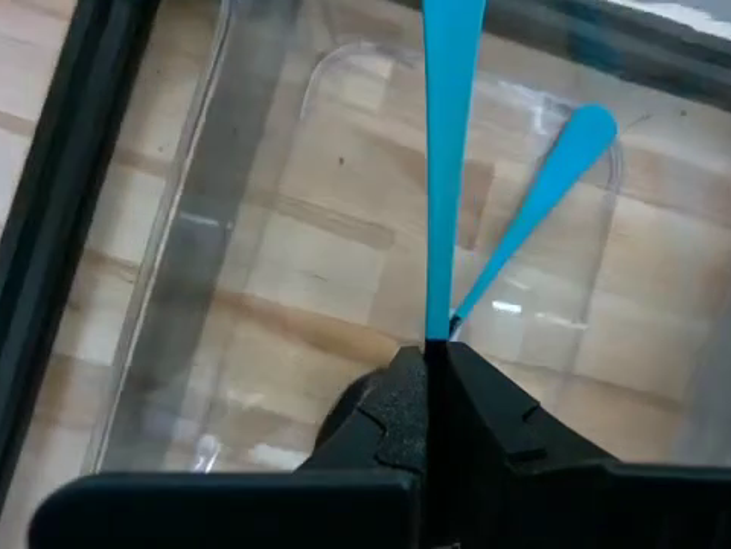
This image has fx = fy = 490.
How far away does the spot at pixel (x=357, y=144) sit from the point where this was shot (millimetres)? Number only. 213
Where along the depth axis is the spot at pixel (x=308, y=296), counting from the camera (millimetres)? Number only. 210
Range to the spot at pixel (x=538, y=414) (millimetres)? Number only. 72
